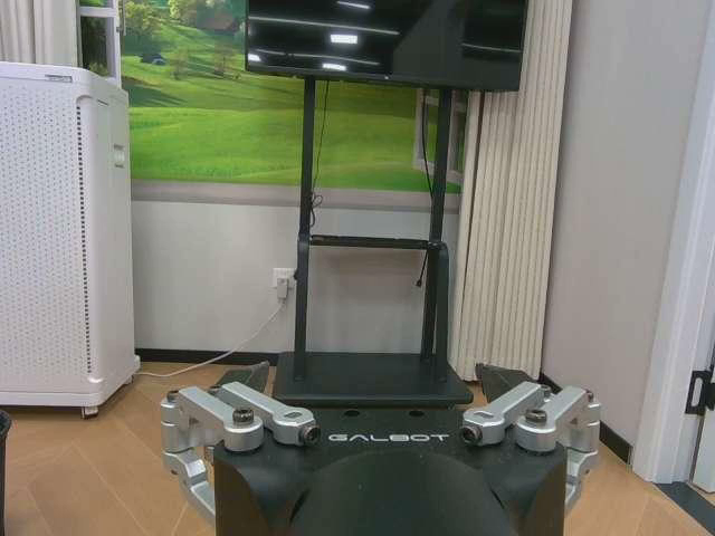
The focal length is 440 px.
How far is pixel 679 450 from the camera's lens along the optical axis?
1236 mm

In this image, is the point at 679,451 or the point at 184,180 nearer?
the point at 679,451

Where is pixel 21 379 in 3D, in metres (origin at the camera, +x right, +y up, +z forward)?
(-1.012, -0.330, 1.324)

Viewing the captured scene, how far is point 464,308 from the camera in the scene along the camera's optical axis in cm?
174.9

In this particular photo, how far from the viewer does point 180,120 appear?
1.714 metres

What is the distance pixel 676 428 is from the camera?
4.008 ft

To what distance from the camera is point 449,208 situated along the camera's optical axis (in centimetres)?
182.2

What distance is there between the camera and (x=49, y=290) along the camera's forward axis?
1.284 m

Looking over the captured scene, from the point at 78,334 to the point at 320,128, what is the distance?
1.120m

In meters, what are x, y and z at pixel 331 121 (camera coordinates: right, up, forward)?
(-0.085, 0.601, 1.741)

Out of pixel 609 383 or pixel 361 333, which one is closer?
pixel 609 383

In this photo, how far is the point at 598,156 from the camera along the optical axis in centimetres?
149.8

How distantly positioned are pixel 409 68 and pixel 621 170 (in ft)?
2.538

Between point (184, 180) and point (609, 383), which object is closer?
point (609, 383)

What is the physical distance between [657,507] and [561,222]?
99.0cm

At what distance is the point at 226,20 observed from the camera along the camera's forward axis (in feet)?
5.456

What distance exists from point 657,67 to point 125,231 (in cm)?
174.4

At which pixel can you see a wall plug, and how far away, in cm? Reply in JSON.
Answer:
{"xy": [282, 277], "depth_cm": 182.2}
